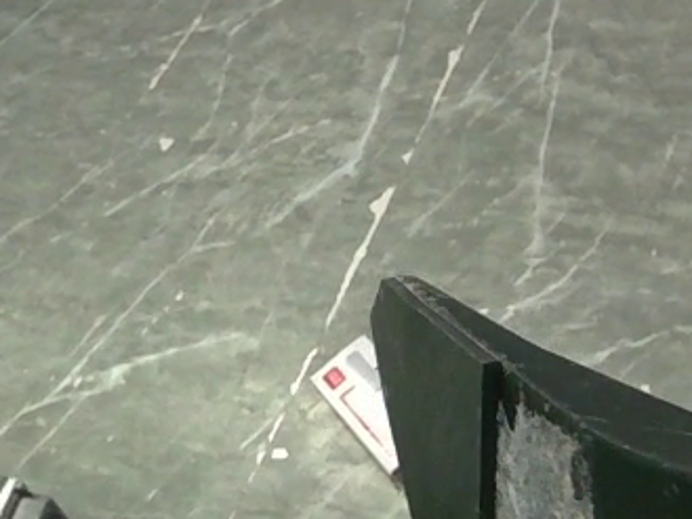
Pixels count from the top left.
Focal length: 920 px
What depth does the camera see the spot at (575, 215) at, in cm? 52.4 cm.
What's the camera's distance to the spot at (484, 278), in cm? 51.8 cm.
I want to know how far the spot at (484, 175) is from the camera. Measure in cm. 55.5 cm.
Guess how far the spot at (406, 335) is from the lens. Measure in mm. 135 mm.
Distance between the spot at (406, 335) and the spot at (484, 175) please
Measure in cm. 43.0 cm.
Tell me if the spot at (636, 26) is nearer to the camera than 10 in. No.
